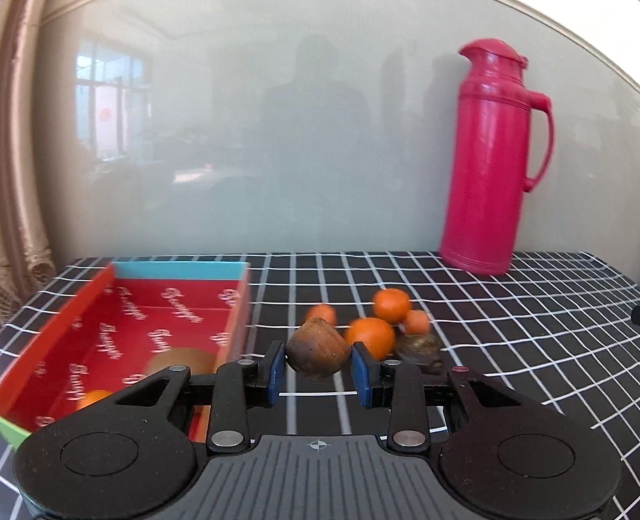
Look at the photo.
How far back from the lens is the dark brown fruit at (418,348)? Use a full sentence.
The picture puts the dark brown fruit at (418,348) at a depth of 24.5 centimetres.
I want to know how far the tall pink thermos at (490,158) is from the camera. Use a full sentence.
Measured from the camera, the tall pink thermos at (490,158) is 39.5 centimetres away.
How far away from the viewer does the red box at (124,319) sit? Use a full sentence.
Looking through the camera, the red box at (124,319) is about 29.4 centimetres away.
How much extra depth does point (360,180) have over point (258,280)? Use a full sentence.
The extra depth of point (360,180) over point (258,280) is 9.7 centimetres.
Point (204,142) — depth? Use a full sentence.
In camera coordinates, point (204,142) has a depth of 46.0 centimetres.
